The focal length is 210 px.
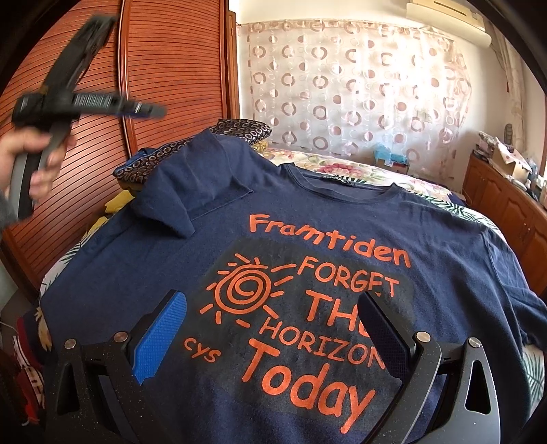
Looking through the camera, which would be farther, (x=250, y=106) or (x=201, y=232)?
(x=250, y=106)

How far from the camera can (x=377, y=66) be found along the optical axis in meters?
1.234

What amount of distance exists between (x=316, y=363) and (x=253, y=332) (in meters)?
0.054

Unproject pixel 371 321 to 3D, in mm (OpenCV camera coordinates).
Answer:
(50, 44, 93)

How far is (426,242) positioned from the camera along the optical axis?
217mm

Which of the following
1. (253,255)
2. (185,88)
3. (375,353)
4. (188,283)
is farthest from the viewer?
(185,88)

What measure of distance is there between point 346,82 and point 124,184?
191.7cm

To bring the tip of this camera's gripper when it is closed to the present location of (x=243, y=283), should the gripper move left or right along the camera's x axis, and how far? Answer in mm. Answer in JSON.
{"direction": "left", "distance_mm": 28}

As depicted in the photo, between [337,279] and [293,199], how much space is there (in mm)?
160

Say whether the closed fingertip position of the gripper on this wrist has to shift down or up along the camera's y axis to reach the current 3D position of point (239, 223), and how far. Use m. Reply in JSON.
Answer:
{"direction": "up", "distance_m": 0.049}

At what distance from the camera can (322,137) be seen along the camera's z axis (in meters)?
1.849

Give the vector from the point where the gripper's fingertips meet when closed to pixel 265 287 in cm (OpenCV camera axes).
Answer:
(-0.8, 1.3, 5.9)

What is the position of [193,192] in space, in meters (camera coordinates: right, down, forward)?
(-0.118, -0.060, 0.297)

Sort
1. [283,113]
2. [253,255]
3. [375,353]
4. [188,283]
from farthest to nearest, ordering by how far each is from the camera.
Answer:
1. [283,113]
2. [253,255]
3. [188,283]
4. [375,353]

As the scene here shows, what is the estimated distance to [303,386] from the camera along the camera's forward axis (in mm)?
113

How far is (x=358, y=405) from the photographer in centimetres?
9.5

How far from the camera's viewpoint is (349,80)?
4.674 feet

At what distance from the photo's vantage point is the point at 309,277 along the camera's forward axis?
194mm

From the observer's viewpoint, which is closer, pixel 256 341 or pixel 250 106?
pixel 256 341

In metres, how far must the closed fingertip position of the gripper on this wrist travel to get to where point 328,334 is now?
0.060

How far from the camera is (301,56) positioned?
1450 mm

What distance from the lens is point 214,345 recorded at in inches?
5.56

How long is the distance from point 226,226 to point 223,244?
3.4 cm

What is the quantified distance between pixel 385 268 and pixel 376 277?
0.66 inches

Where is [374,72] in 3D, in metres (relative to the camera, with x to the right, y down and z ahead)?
(0.878, -1.384, 1.283)

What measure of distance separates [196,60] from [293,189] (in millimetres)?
1046

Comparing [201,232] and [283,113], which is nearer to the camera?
[201,232]
